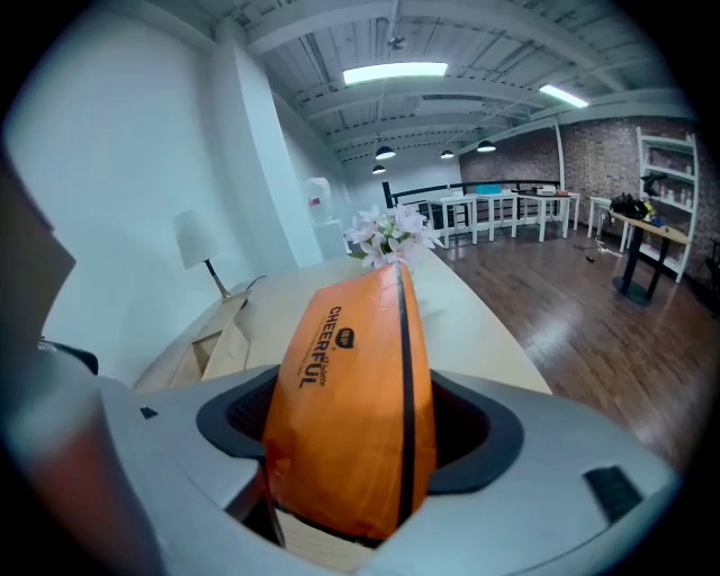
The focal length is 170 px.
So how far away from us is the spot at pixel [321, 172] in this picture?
about 2.982m
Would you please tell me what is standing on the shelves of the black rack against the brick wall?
The rack against the brick wall is actually white, and it holds some bottle-like items.
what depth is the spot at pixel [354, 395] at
about 0.074m
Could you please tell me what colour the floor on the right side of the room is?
Dark brown
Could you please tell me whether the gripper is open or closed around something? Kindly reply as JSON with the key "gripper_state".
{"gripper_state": "closed"}
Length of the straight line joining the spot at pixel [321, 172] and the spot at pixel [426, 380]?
about 3.802m
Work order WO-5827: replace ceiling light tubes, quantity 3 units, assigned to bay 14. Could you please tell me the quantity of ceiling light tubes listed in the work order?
The work order lists a quantity of 3 units.
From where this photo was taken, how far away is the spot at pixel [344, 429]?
about 0.062m
